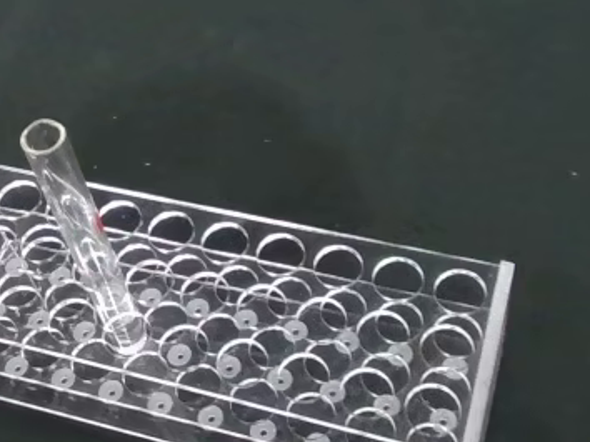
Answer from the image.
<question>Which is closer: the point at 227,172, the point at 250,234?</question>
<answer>The point at 250,234.</answer>
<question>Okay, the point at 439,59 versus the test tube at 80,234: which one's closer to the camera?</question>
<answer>The test tube at 80,234.</answer>
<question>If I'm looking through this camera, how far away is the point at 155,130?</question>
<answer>Approximately 540 millimetres.</answer>
